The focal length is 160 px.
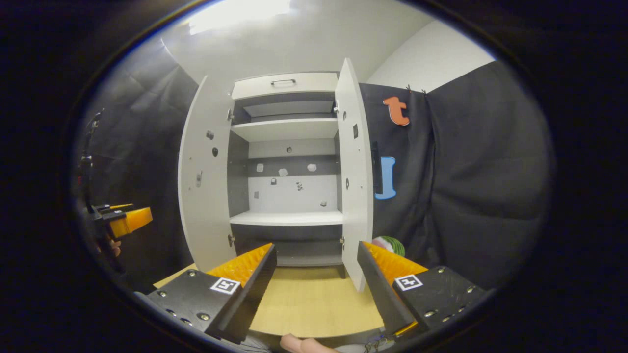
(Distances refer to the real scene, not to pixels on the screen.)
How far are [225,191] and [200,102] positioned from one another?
1.259ft

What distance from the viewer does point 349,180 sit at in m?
0.475

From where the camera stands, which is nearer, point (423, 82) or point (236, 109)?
point (236, 109)

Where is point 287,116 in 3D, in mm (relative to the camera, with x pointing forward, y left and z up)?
(818, 155, 409)

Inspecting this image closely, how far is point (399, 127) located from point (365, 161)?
0.834 metres

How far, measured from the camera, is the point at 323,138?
86.3 centimetres

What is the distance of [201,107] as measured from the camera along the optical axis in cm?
32.3

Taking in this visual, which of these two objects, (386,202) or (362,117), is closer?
(362,117)

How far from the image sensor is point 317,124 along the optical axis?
24.94 inches

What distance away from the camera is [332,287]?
521mm

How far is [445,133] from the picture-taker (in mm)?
757

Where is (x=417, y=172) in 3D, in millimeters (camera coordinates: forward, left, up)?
(892, -684, 61)

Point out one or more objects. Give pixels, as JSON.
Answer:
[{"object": "pale wooden worktop", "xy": [309, 304]}]

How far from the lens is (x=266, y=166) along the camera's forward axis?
2.828ft

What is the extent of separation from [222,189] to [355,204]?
18.42 inches

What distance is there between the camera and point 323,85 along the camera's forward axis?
58.5cm

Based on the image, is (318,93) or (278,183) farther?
(278,183)

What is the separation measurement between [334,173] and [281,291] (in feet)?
2.435
